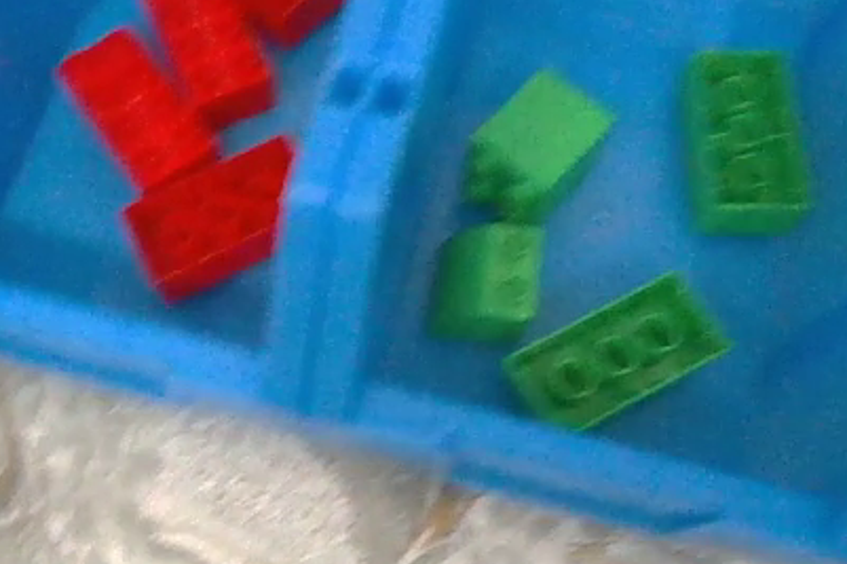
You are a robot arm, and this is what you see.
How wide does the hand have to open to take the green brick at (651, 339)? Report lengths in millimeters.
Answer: 32mm
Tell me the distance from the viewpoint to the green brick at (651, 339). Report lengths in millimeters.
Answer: 265mm
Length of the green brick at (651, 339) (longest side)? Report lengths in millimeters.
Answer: 65mm
